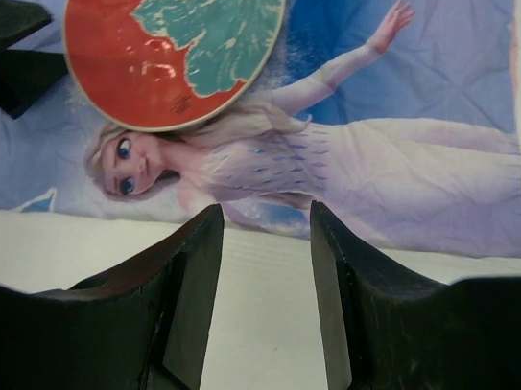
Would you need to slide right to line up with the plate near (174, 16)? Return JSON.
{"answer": false}

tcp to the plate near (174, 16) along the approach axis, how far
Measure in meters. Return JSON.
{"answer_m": 0.243}

